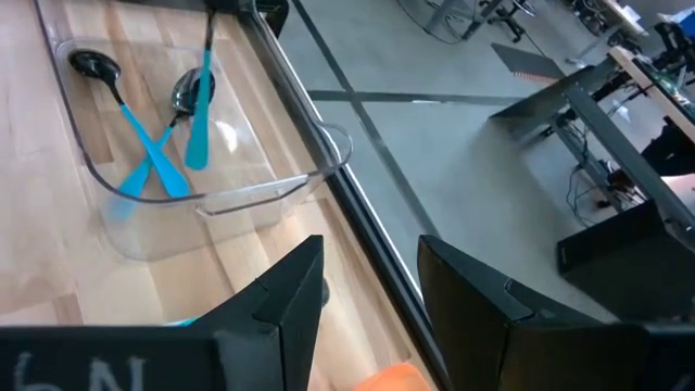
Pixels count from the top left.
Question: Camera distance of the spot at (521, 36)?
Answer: Approximately 419.7 centimetres.

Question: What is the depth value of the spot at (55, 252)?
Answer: Approximately 23.1 centimetres.

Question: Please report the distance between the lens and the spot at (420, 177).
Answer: Approximately 187.5 centimetres.

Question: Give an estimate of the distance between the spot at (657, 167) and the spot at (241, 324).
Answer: Approximately 315.8 centimetres.

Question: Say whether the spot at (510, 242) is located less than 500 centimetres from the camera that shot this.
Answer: Yes.

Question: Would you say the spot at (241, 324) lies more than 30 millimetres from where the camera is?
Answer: Yes.

